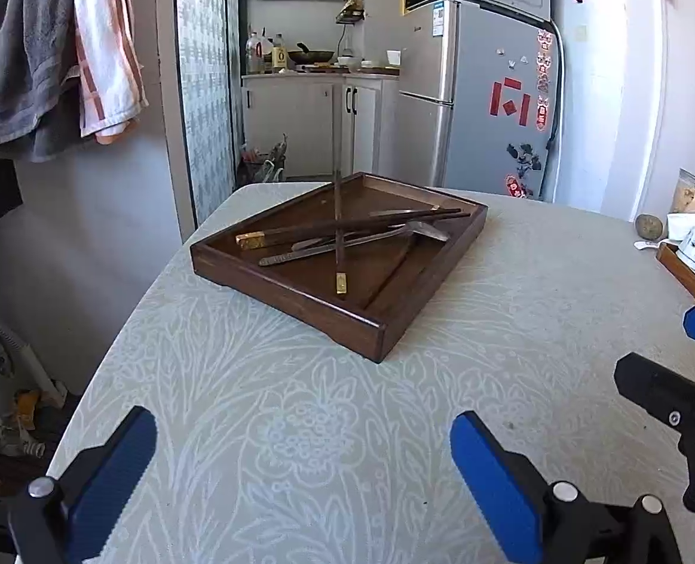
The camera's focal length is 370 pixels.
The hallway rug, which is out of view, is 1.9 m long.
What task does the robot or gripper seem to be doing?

Probably handling utensils on a table

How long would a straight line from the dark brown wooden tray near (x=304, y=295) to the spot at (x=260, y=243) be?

The actual distance between the dark brown wooden tray near (x=304, y=295) and the spot at (x=260, y=243) is close to 3.9 inches.

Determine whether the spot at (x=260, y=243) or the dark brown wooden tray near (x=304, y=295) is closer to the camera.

Of the spot at (x=260, y=243) and the dark brown wooden tray near (x=304, y=295), nearest the camera position is the dark brown wooden tray near (x=304, y=295).

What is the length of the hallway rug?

The hallway rug is 1.9 m long.

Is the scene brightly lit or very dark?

Brightly lit

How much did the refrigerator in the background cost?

Can't tell from the photo

